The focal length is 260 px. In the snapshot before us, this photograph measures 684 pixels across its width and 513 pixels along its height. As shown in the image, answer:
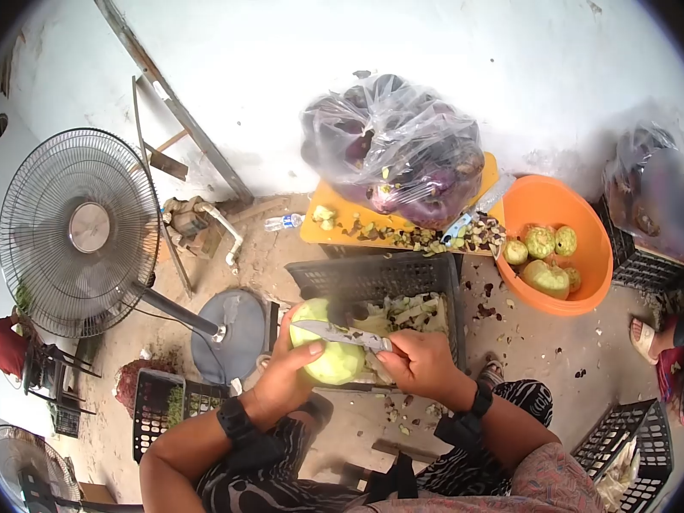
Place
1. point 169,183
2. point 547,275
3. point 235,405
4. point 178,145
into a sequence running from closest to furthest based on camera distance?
point 235,405 → point 547,275 → point 178,145 → point 169,183

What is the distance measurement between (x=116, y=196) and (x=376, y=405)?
36.12 inches

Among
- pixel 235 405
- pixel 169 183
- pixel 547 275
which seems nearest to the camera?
pixel 235 405

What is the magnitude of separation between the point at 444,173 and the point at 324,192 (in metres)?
0.404

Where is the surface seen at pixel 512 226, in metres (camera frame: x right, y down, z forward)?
(0.681, -0.130, 0.889)

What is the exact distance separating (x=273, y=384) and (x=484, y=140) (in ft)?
3.571

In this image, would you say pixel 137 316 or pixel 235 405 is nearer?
pixel 235 405

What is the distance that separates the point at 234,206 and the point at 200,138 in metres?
0.494

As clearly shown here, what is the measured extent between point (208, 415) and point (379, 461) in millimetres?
671

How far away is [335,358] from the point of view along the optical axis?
0.839 ft

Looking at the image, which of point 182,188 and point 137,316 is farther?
point 182,188

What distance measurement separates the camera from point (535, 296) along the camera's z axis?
556mm

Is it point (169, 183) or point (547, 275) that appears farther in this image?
point (169, 183)

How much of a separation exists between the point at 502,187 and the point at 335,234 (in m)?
0.526

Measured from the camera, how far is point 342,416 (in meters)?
0.738

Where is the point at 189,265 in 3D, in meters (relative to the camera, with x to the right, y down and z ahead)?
(-0.862, 0.040, 1.314)

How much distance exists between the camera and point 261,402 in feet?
0.827

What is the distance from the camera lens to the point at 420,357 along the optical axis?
26.7cm

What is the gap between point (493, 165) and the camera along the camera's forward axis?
686 mm

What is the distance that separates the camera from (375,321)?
0.827 metres

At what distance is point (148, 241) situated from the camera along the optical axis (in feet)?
1.697

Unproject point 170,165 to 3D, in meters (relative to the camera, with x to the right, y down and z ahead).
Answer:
(-0.828, -0.456, 1.022)

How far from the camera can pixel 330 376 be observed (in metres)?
0.260
